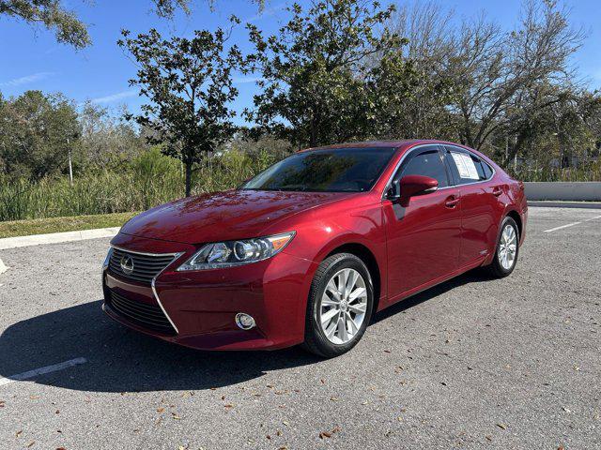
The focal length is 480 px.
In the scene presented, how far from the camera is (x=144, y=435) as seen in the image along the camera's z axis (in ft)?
8.21

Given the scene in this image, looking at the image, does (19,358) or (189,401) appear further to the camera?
(19,358)

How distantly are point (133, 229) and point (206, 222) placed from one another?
674 mm

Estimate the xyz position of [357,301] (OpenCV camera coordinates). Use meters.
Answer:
(0.42, 0.57, 3.56)

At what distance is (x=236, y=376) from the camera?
3.19 m

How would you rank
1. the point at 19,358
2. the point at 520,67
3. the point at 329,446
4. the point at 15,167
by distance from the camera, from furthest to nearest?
the point at 15,167 → the point at 520,67 → the point at 19,358 → the point at 329,446

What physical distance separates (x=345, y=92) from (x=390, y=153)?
7.75 m

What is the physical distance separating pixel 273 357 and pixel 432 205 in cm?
192

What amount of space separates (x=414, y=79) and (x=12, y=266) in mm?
11163

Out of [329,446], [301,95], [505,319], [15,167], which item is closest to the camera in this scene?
[329,446]

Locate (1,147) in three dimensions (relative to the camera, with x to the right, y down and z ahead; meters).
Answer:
(-21.45, -5.56, 34.19)

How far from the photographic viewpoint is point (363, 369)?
3.25 m

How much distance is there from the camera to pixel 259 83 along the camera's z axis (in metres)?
12.5

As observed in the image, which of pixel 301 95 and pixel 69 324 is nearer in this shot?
pixel 69 324

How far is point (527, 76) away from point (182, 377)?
23022 mm

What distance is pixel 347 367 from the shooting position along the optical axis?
10.8ft

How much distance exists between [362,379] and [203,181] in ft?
38.6

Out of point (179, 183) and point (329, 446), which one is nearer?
point (329, 446)

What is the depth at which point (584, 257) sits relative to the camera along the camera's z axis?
267 inches

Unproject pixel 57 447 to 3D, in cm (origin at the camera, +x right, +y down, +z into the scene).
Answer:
(-123, 113, 241)

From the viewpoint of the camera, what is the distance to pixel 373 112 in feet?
40.2

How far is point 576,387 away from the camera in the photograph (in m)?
2.96

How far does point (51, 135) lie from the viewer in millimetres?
37219
